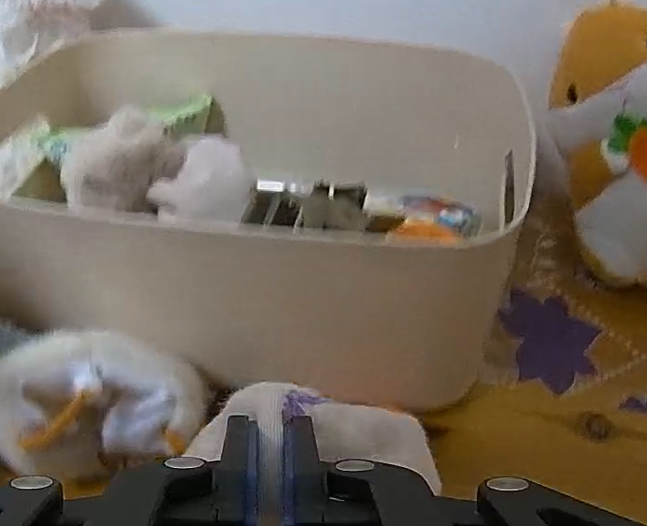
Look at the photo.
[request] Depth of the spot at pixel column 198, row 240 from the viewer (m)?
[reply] 0.271m
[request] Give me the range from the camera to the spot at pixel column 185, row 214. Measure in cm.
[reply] 31.9cm
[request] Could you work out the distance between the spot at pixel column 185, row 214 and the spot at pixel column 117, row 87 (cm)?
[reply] 18.3cm
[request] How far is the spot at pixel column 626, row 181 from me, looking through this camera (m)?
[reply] 0.365m
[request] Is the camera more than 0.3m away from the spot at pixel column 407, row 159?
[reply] yes
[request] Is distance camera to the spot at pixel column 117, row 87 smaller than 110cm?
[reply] yes
